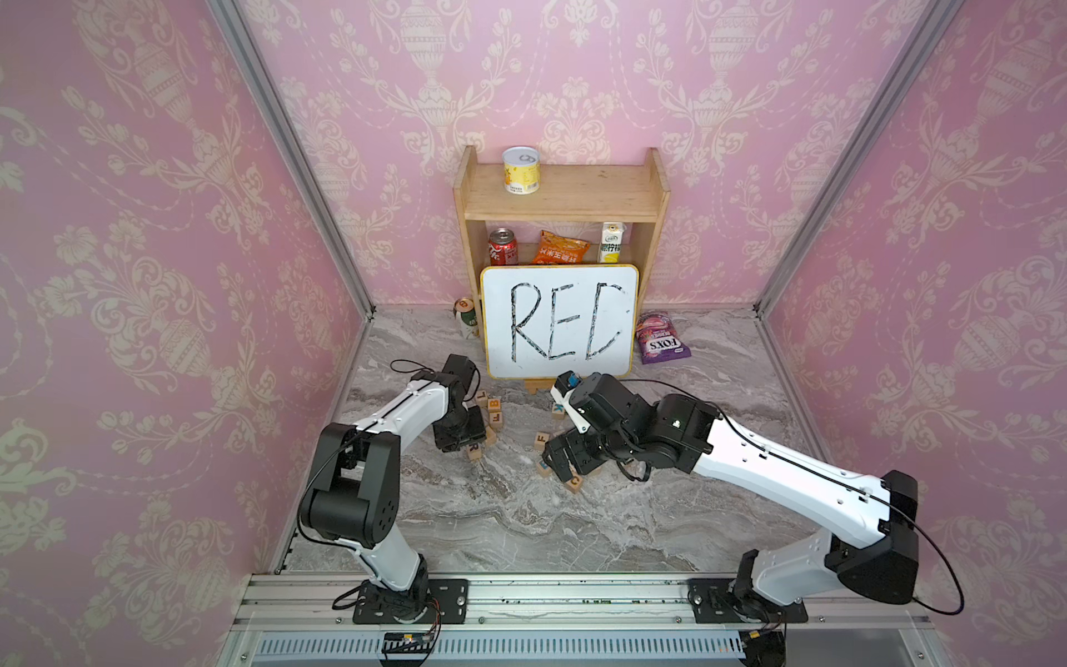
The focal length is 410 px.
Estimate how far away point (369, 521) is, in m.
0.464
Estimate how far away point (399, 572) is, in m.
0.613
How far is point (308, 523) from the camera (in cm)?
47.6
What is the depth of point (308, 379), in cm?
97.3
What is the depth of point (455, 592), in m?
0.763
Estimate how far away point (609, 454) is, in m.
0.579
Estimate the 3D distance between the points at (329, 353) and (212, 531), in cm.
48.4
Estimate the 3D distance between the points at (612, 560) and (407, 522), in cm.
41.9
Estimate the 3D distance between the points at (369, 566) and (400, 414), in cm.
21.3
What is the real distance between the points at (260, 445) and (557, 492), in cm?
60.4
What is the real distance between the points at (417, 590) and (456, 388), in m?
0.328
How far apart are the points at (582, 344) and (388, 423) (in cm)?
54.3
